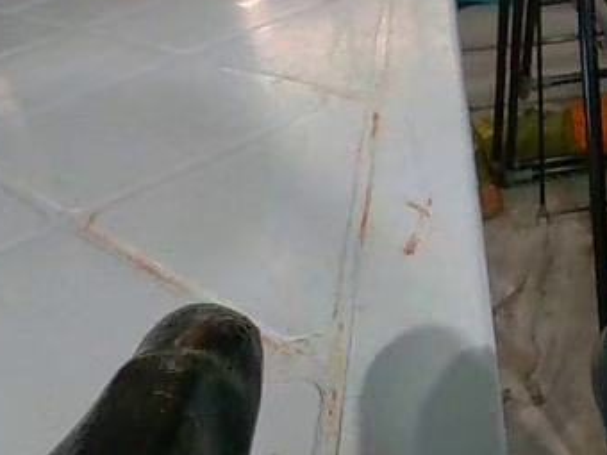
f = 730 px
Question: The point at (523, 330) or the point at (340, 165): which one is nearer the camera? Tell me briefly.
Answer: Closer: the point at (340, 165)

Question: How far does the point at (440, 88) lie from the point of view of this shot, in centimeters? Tell me briefly.
Answer: 27 centimetres.

Question: I'd like the distance from the camera to the point at (34, 395). Give it in centimeters. Tell me briefly.
Answer: About 17 centimetres from the camera.

Question: Camera-to-point at (99, 173) range, in centimeters? Tell me briefly.
Answer: It's 27 centimetres away.

Question: Does the point at (425, 216) fall at a range of less than 40 centimetres from the camera?
Answer: yes

Question: does the point at (227, 86) exceed 20 centimetres in distance from the camera
Answer: yes

